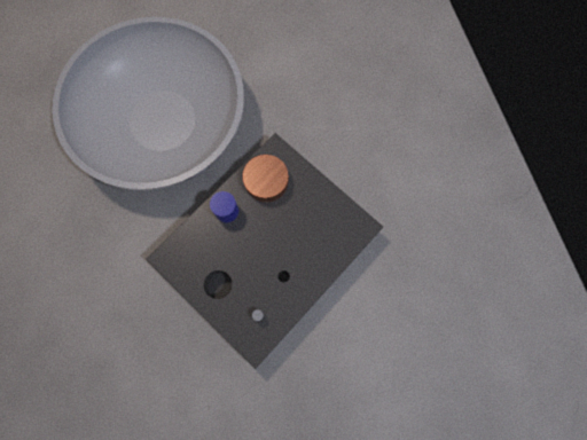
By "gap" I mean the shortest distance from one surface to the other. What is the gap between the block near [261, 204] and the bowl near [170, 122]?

0.6in

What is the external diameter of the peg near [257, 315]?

0.3in

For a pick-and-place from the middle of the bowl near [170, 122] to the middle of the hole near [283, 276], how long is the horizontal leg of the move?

6.4in

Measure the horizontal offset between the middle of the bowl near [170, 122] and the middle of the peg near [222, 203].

3.9in

